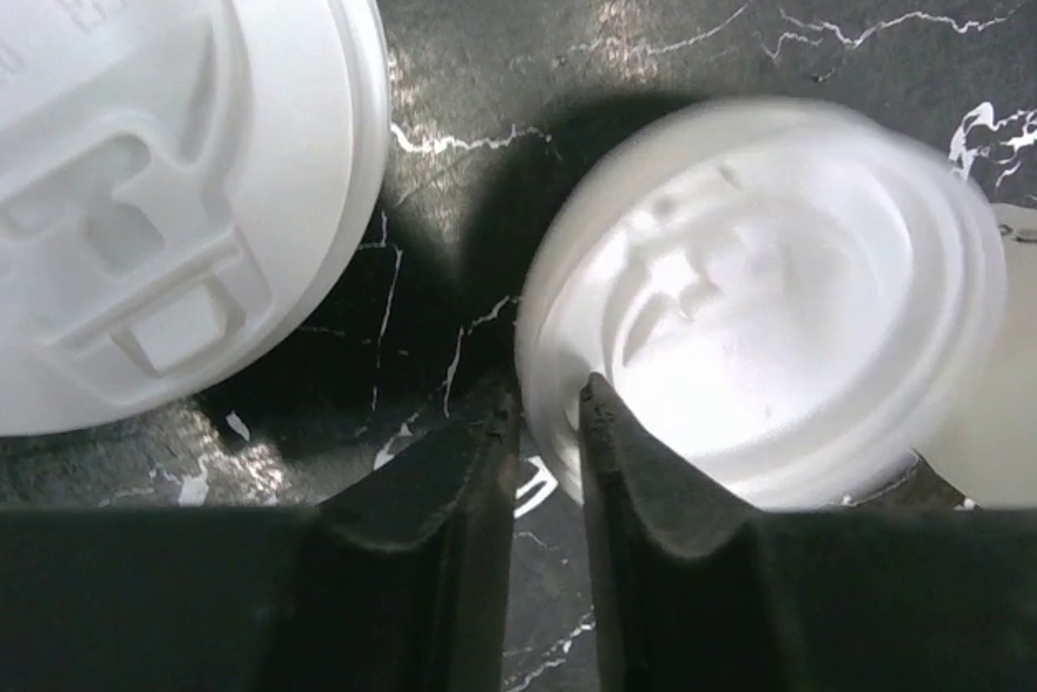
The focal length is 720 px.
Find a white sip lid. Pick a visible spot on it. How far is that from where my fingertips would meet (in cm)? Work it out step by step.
Where the fingertips would meet: pixel (545, 387), depth ≈ 14.9 cm
White sip lid: pixel (767, 278), depth ≈ 14.5 cm
Ahead = object depth − fingertip depth = 14.5 − 14.9 = -0.4 cm
Right of the fingertips ≈ 4.5 cm
Down from the fingertips ≈ -2.3 cm
Distance = √(ahead² + right² + down²) = √((-0.4)² + 4.5² + (-2.3)²) = 5.1 cm
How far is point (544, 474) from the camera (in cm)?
16.5
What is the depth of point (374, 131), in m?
0.101
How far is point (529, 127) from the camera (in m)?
0.135
